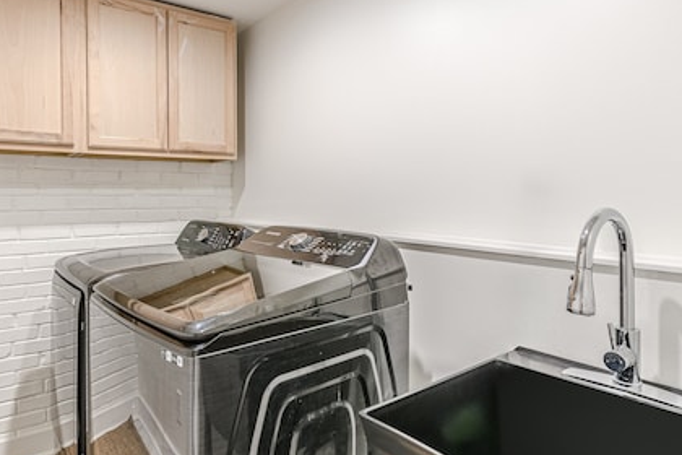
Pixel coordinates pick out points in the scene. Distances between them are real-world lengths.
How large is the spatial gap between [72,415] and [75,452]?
0.12 meters

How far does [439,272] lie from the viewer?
1761mm

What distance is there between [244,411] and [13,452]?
1990 mm

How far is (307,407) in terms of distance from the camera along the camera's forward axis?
53.8 inches

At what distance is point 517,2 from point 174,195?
7.13ft

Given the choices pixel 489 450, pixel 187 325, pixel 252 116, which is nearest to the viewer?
pixel 187 325

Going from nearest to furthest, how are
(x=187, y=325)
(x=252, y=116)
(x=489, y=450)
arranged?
(x=187, y=325) → (x=489, y=450) → (x=252, y=116)

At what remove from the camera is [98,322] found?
1.53 meters

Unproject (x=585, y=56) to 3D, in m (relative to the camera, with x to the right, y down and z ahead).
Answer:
(0.69, -0.48, 1.37)

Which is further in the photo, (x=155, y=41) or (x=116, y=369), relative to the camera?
(x=155, y=41)

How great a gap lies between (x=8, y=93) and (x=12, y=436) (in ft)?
5.50

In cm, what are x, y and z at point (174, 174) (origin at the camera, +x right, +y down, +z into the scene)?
(-101, -32, 293)

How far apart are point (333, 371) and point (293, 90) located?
1.59m

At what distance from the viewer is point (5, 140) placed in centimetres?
208

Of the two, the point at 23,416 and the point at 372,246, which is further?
the point at 23,416

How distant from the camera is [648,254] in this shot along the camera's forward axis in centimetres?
127

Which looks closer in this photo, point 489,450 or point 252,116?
point 489,450

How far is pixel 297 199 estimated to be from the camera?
252 centimetres

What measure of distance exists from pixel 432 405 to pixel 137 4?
91.3 inches

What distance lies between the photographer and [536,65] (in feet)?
4.85

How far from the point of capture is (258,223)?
9.25 feet

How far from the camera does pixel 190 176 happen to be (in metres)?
3.00

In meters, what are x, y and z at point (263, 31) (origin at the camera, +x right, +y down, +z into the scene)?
(-0.45, -1.14, 2.77)
